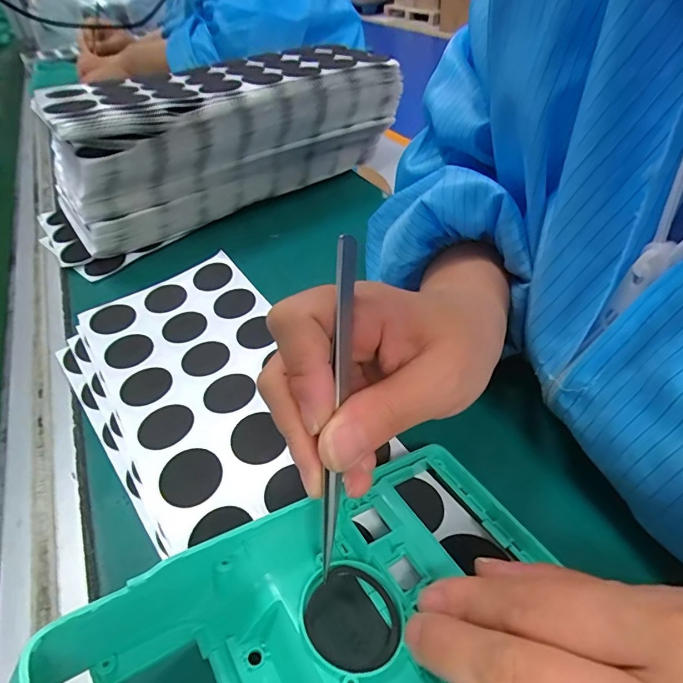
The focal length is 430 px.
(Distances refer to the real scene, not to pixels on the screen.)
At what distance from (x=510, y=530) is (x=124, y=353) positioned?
24.4 cm

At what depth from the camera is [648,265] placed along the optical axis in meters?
0.141

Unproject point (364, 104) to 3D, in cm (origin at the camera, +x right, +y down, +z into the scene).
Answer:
(2.2, -22.6, 41.2)

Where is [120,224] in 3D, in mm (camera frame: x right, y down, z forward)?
(-177, -94, 346)

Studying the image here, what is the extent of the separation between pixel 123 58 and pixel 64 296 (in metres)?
0.551

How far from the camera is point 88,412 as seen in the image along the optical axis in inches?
10.04

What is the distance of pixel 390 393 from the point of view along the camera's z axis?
0.488 feet

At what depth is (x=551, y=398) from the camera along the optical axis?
0.188 meters

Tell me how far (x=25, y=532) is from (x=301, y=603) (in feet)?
0.478

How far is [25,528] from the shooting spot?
20.7 cm

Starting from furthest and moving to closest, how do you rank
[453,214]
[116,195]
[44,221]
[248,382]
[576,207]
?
[44,221] → [116,195] → [248,382] → [453,214] → [576,207]

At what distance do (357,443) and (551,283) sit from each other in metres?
0.106

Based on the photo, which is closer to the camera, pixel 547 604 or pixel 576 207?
pixel 547 604

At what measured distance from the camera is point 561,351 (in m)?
0.181

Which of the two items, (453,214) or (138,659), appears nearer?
(138,659)

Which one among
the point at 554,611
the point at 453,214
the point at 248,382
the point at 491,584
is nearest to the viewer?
the point at 554,611

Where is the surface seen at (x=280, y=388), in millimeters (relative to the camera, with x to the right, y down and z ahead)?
(-21, 17, 153)

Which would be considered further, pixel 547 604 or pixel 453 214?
pixel 453 214

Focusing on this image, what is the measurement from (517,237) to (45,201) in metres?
0.498

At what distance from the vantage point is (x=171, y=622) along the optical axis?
0.528ft

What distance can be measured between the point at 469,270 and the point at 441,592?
0.480ft

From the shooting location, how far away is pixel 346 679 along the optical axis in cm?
13.7

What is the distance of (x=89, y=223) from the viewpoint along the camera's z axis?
0.336m
